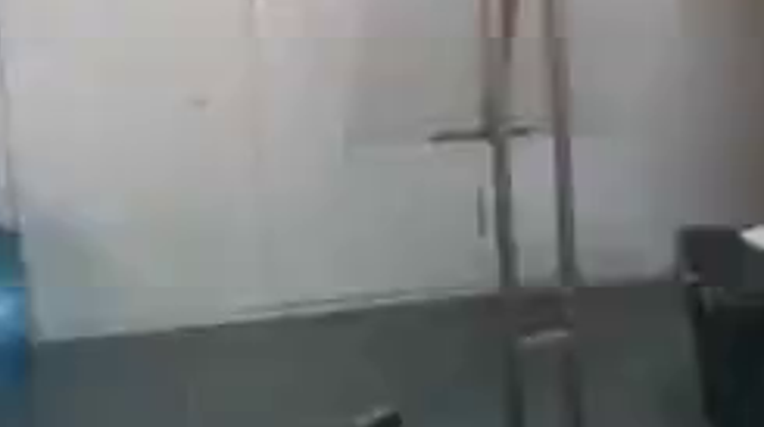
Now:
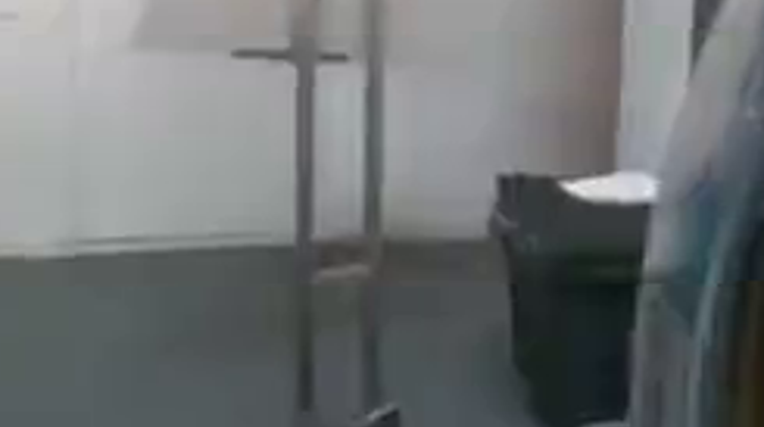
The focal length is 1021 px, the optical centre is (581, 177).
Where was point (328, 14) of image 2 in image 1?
[517, 93]
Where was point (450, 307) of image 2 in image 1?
[629, 352]
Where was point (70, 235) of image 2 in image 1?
[267, 300]
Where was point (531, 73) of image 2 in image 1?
[688, 114]
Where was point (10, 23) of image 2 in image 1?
[205, 108]
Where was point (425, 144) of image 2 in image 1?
[590, 192]
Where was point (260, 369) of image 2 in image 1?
[459, 425]
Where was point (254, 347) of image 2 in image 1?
[449, 403]
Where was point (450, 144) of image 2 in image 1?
[614, 190]
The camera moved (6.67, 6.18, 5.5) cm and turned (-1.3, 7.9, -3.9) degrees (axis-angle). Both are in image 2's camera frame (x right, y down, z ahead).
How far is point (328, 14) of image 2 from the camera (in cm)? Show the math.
Same point in image 1: (517, 93)
Lens distortion: small
Without the rotation = (517, 93) rotated by (1.3, -7.9, 3.9) degrees = (380, 59)
Parallax in x = 380 - 328 = 52 px
Pixels from centre = 380 - 581 = -201 px
Depth = (focal length * move right - pixels from centre * move ahead) / parallax = (1021 * 6.67 - (-201) * 5.5) / 52 = (6810.07 - (-1105.5)) / 52 = 7915.57 / 52 = 152.2 cm
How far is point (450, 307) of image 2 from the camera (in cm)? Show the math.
Same point in image 1: (629, 352)
Lens distortion: small
Without the rotation = (629, 352) rotated by (1.3, -7.9, 3.9) degrees = (477, 327)
Parallax in x = 477 - 450 = 27 px
Pixels from centre = 477 - 581 = -104 px
Depth = (focal length * move right - pixels from centre * move ahead) / parallax = (1021 * 6.67 - (-104) * 5.5) / 27 = (6810.07 - (-572)) / 27 = 7382.07 / 27 = 273.4 cm
